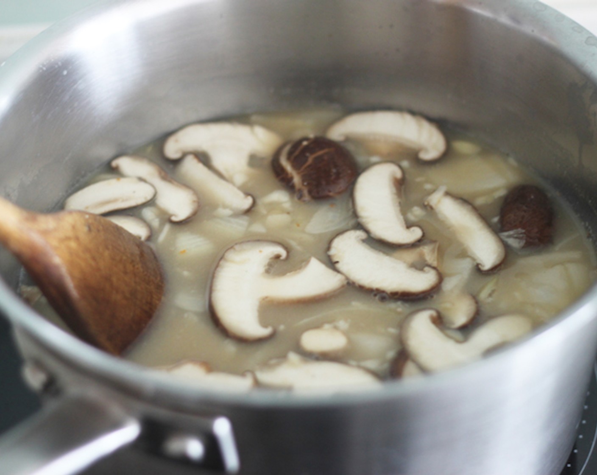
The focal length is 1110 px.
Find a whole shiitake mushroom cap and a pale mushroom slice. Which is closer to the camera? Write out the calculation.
Whole shiitake mushroom cap: at (314, 168), depth ≈ 43.0 cm
Pale mushroom slice: at (262, 286), depth ≈ 38.8 cm
Depths: 38.8 < 43.0
Closer: pale mushroom slice
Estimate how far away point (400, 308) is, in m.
0.387
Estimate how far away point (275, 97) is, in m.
0.470
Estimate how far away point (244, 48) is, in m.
0.451
